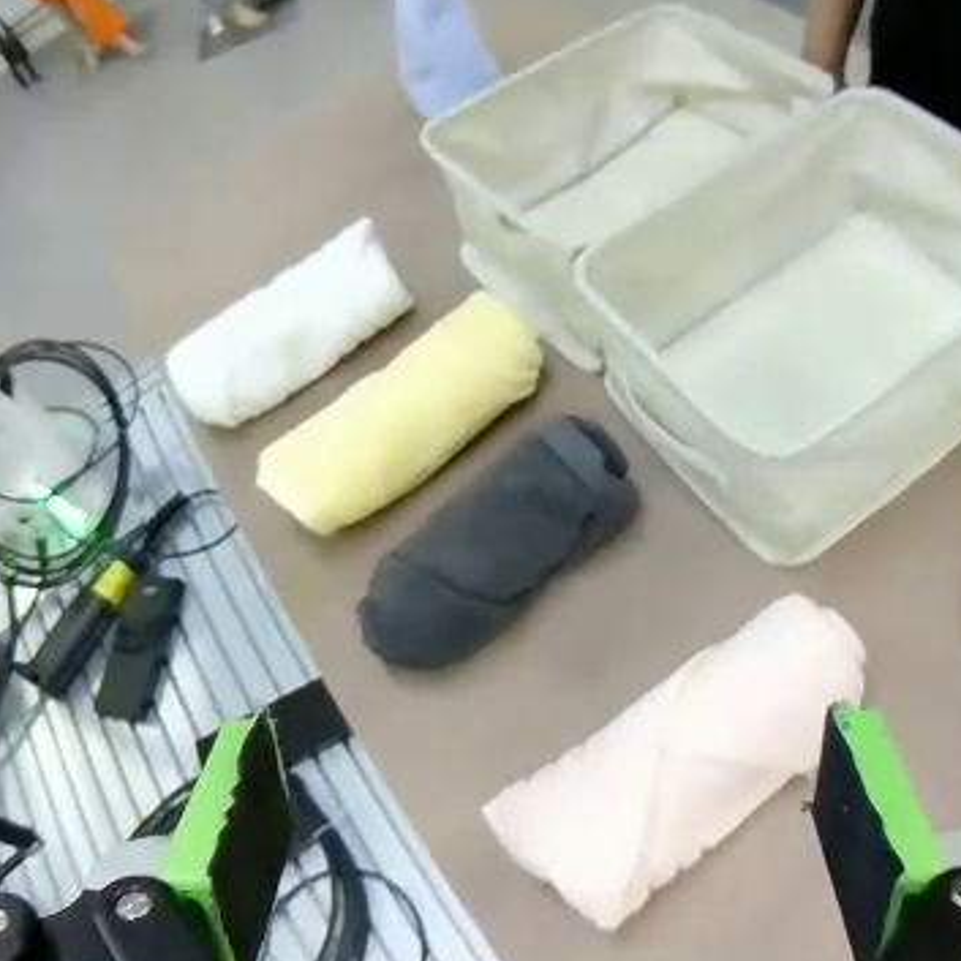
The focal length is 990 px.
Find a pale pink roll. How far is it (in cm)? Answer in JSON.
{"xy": [630, 804], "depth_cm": 49.9}
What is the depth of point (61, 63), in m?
3.494
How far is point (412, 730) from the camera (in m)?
0.636
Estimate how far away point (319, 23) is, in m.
3.031
